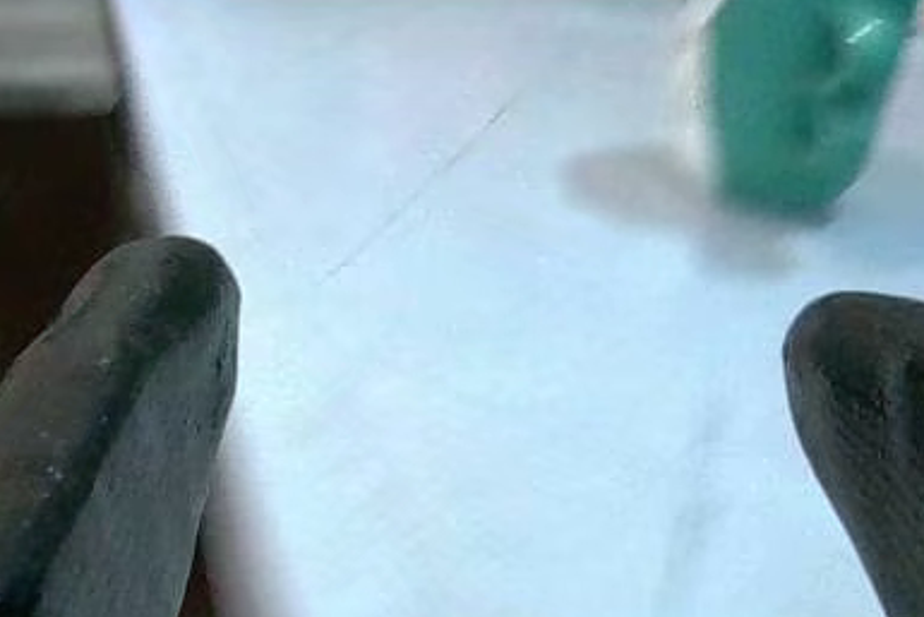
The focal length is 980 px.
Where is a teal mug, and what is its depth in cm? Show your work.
Location: (810, 32)
Edges: (712, 29), (885, 93)
Span in pixels = sqrt((885 - 712)^2 + (93 - 29)^2) = 184 px
Physical span: about 6.1 cm
Distance from the camera = focal length * physical span / span in pixels = 980 * 6.1 / 184 = 32.5 cm
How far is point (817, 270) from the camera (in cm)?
32.9
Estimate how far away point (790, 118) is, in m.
0.328
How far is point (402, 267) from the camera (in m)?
0.296
